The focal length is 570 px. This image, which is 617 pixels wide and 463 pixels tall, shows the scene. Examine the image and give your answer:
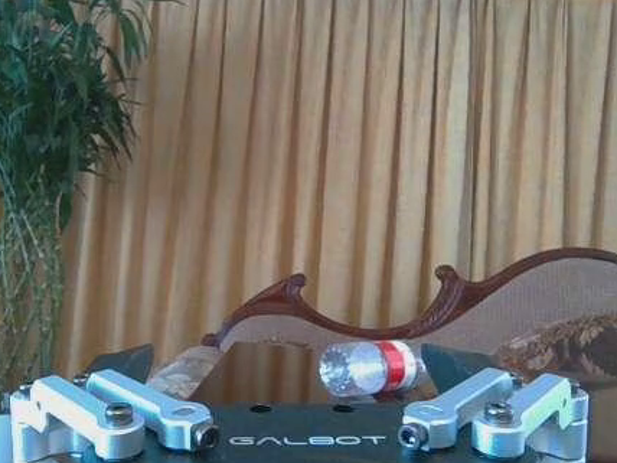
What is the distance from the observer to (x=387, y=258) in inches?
106.79

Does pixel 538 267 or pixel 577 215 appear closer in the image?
pixel 538 267

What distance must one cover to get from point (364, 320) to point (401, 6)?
1509 millimetres

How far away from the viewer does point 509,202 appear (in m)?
2.757

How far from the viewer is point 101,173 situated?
260.5 cm

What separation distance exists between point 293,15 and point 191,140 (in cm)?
78.5

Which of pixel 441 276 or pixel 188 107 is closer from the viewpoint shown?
pixel 441 276

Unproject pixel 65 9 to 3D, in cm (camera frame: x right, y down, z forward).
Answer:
(-93.5, -85.7, 209.6)

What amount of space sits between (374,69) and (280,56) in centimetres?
45.3

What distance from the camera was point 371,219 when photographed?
2694mm

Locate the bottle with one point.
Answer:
(371,365)

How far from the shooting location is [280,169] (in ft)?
8.856

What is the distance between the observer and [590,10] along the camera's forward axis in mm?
2794

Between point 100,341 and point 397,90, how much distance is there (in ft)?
6.058

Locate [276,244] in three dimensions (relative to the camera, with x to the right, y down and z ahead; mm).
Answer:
(-156, 60, 2672)

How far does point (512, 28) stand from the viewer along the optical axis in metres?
2.766

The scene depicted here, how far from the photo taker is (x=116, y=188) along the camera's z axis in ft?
8.786
